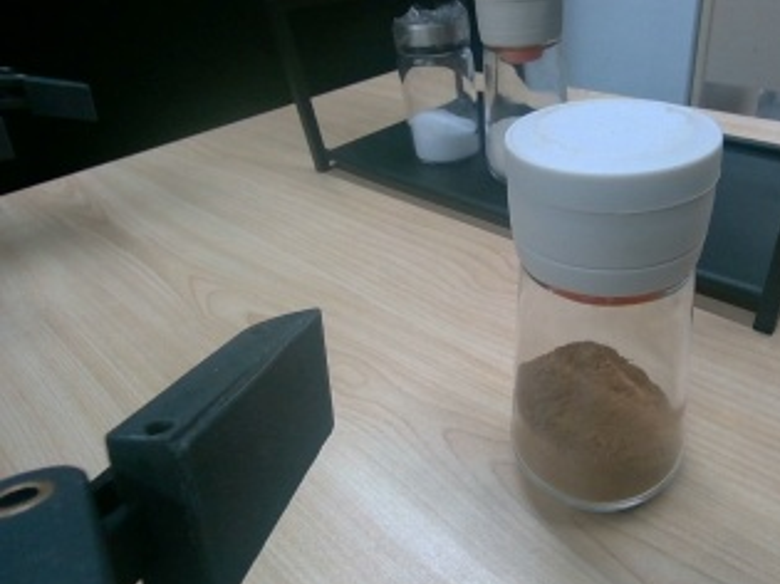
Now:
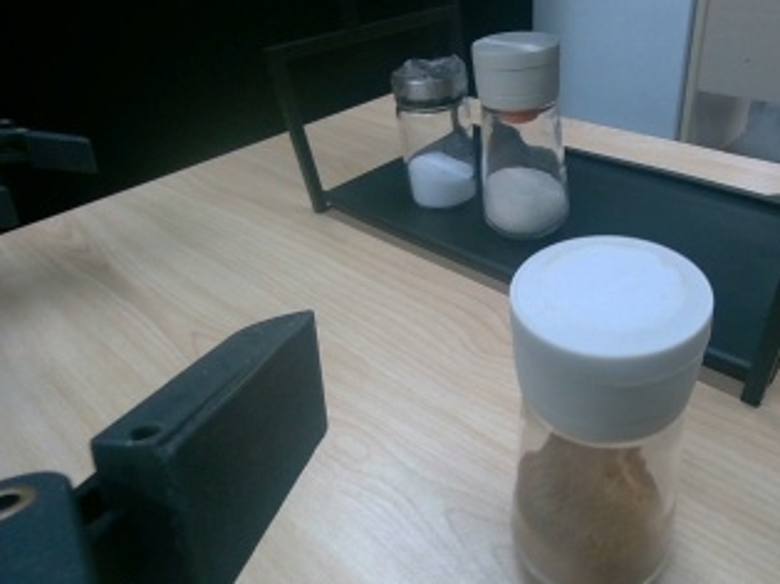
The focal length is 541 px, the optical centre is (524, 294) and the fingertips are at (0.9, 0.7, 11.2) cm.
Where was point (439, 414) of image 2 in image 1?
[439, 344]
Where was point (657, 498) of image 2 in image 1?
[665, 394]
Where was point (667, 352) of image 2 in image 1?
[675, 171]
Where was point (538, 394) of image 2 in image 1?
[535, 247]
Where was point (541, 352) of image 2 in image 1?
[537, 181]
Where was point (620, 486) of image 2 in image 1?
[625, 385]
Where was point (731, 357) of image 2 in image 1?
[740, 283]
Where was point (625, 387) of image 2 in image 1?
[629, 213]
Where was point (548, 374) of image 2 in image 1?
[544, 209]
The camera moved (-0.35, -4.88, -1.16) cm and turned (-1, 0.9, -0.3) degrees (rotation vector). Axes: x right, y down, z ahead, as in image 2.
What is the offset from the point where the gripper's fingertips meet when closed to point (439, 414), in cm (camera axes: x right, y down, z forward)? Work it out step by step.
Same point in image 1: (439, 344)
Lens distortion: small
Without the rotation = (439, 344) rotated by (1, -0.9, 0.3) degrees = (430, 334)
Shift in y = 334 - 414 = -80 px
Pixels from centre = 334 - 294 = 40 px
Depth = (focal length · move down - pixels from centre · move ahead) / shift = (541 · (-4.88) - 40 · (-1.16)) / (-80) = (-2640.08 - (-46.4)) / (-80) = -2593.68 / (-80) = 32.4 cm
Right of the camera = (x - centre x) · depth / focal length = (439 - 524) · 32.4 / 541 = -5.1 cm
Down from the camera = (y - centre y) · depth / focal length = (414 - 294) · 32.4 / 541 = 7.2 cm
Offset = (right, down, depth) - fingertips = (-5.1, 7.2, 32.4) - (0.9, 0.7, 11.2) = (-6.0, 6.5, 21.2) cm
If I closed now, would that point be between the fingertips? no
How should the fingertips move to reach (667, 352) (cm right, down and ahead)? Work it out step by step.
Same point in image 1: (675, 171)
Lens distortion: small
Without the rotation = (675, 171) rotated by (1, -0.9, 0.3) degrees = (667, 162)
Shift in y = 162 - 352 = -190 px
Pixels from centre = 162 - 294 = -132 px
Depth = (focal length · move down - pixels from centre · move ahead) / shift = (541 · (-4.88) - (-132) · (-1.16)) / (-190) = (-2640.08 - 153.12) / (-190) = -2793.2 / (-190) = 14.7 cm
Right of the camera = (x - centre x) · depth / focal length = (667 - 524) · 14.7 / 541 = 3.9 cm
Down from the camera = (y - centre y) · depth / focal length = (352 - 294) · 14.7 / 541 = 1.6 cm
Offset = (right, down, depth) - fingertips = (3.9, 1.6, 14.7) - (0.9, 0.7, 11.2) = (3.0, 0.9, 3.5) cm
If I closed now, would that point be between the fingertips? no
